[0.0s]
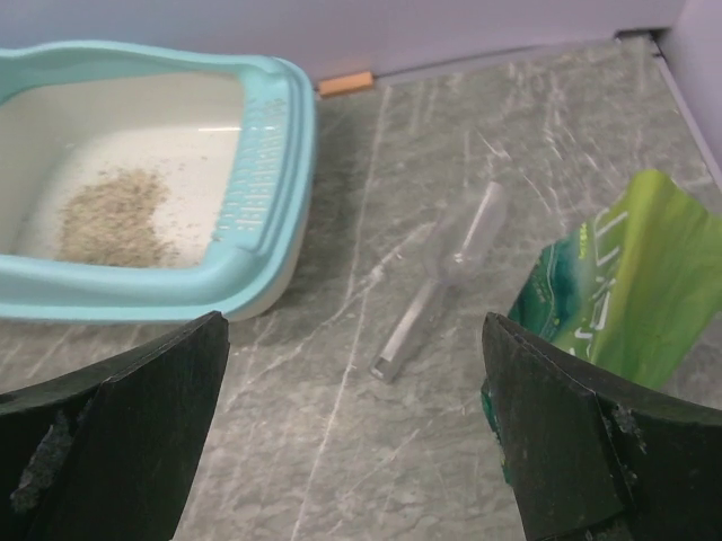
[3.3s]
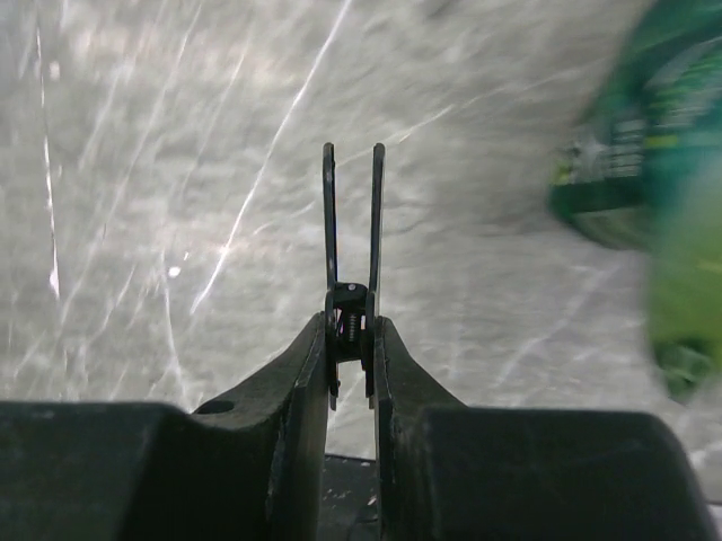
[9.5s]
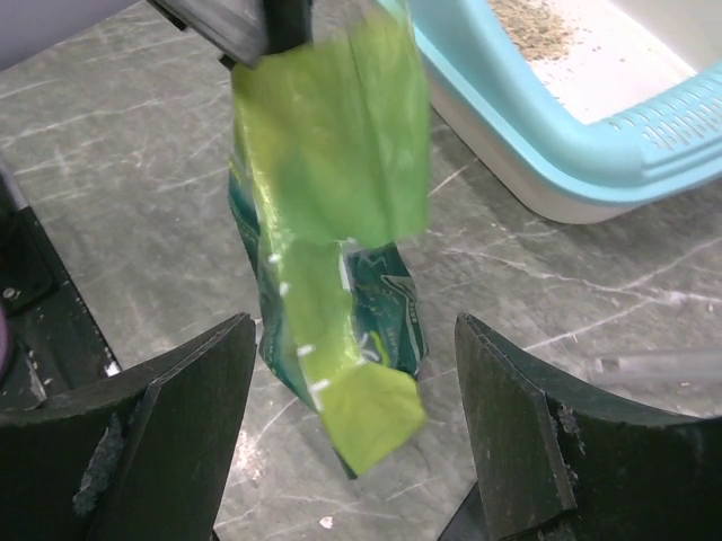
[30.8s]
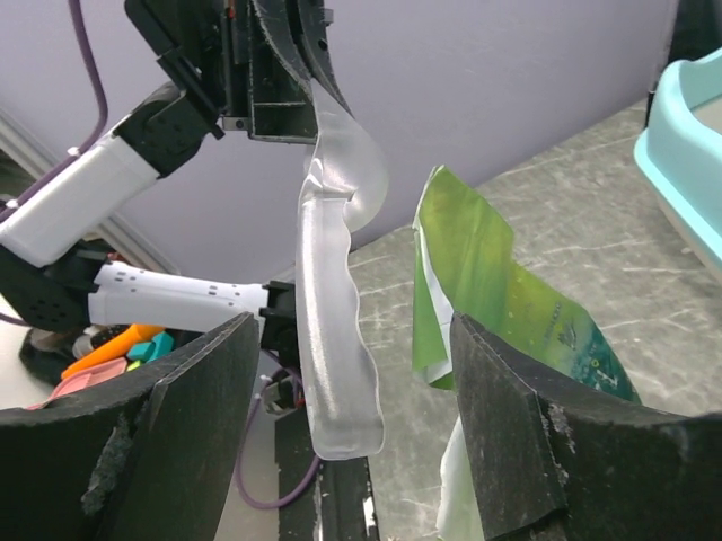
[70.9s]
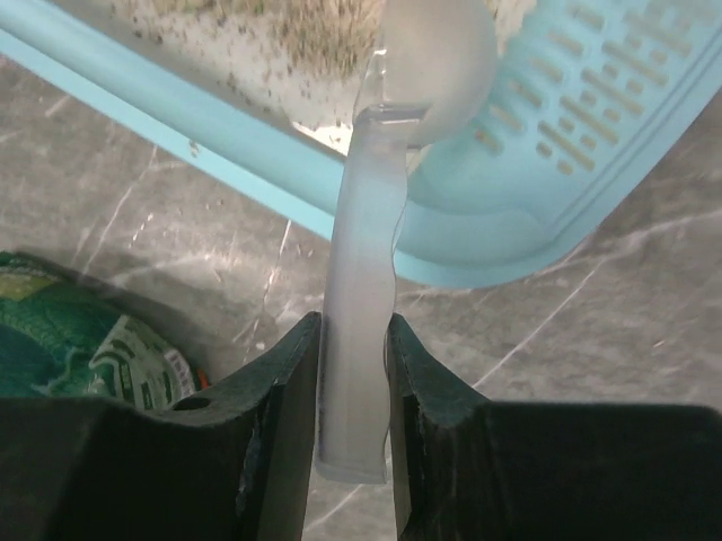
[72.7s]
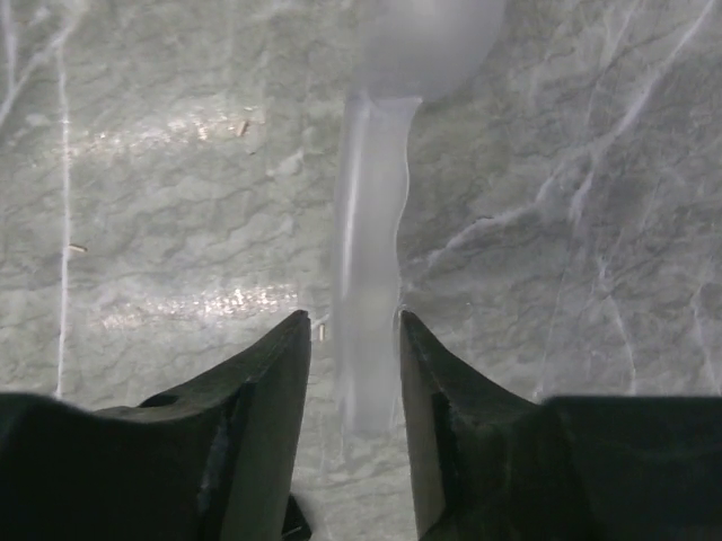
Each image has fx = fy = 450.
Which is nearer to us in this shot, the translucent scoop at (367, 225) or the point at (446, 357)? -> The point at (446, 357)
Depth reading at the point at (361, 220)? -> 0.191 m
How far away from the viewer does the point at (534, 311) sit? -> 0.202 m
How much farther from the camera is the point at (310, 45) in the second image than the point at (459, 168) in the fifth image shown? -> 0.058 m
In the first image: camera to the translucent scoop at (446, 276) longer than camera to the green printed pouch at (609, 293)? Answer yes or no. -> Yes
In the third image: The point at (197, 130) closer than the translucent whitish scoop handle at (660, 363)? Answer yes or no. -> No
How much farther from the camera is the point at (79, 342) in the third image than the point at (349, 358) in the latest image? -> 0.202 m
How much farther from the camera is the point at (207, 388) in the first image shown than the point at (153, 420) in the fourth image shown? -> 0.053 m
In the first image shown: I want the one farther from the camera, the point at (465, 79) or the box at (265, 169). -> The point at (465, 79)
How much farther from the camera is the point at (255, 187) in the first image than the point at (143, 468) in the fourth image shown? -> 0.359 m
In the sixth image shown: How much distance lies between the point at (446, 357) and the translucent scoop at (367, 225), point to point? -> 0.100 m
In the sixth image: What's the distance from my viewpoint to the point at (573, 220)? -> 0.190 m
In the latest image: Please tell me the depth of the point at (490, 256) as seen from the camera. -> 0.195 m
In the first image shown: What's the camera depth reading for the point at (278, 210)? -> 0.421 m
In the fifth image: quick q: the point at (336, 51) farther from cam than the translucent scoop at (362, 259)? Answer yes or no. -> Yes
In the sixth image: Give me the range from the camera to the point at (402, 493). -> 0.233 m
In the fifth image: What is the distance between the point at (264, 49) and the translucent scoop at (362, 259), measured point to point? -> 0.217 m
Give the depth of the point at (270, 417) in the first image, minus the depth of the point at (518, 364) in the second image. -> 0.127 m
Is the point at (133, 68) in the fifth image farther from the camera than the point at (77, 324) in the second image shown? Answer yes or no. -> No
